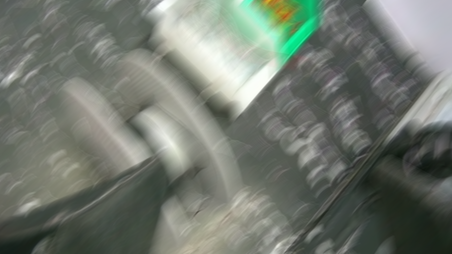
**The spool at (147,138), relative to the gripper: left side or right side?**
Left

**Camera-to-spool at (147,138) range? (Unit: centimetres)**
33.4 cm

